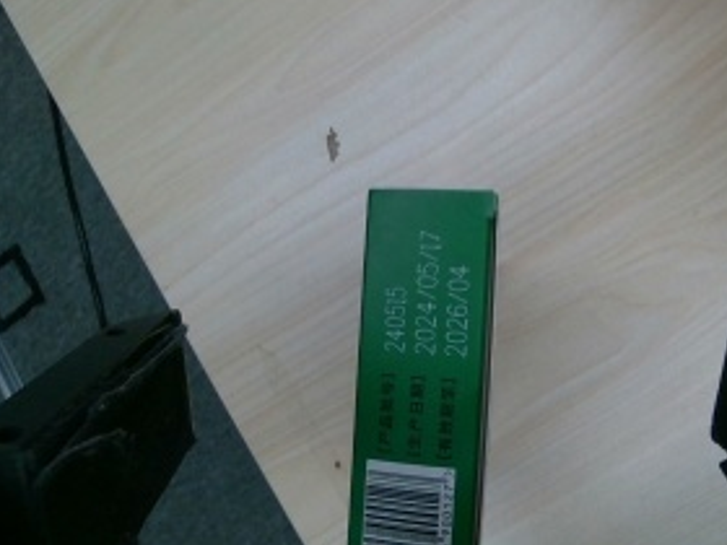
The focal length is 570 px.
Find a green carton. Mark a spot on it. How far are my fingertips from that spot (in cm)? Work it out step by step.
Where the fingertips would meet: pixel (447, 341), depth ≈ 11.4 cm
Green carton: pixel (416, 471), depth ≈ 11.9 cm
Forward = object depth - fingertip depth = 11.9 - 11.4 = 0.5 cm
Right of the fingertips ≈ -0.6 cm
Down from the fingertips ≈ 2.8 cm
Total distance = √(forward² + right² + down²) = √(0.5² + (-0.6)² + 2.8²) = 2.9 cm
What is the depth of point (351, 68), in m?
0.270
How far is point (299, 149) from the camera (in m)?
0.273
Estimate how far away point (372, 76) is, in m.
0.268
